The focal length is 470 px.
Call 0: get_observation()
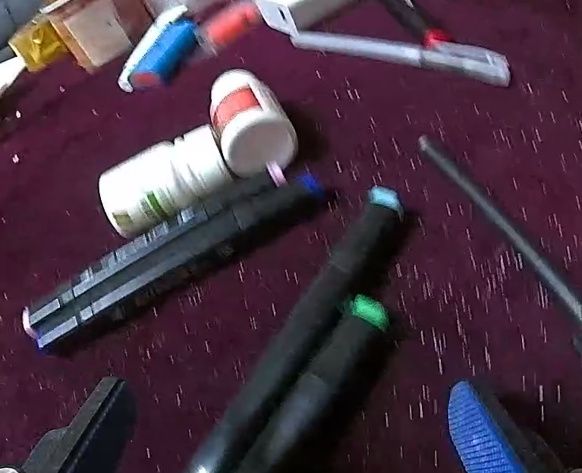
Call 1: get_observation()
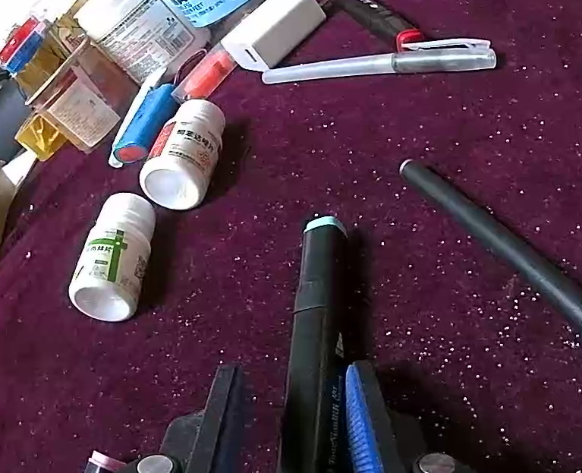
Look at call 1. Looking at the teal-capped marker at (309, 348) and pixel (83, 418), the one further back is pixel (83, 418).
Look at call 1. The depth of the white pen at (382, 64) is 206 mm.
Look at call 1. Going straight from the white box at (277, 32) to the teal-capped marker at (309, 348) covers 212 mm.
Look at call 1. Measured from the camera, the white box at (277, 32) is 270 mm away.
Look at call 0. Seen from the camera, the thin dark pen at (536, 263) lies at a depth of 143 mm.
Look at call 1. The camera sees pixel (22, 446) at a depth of 206 mm.
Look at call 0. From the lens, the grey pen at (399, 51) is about 238 mm away.
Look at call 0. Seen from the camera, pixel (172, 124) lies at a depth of 281 mm.
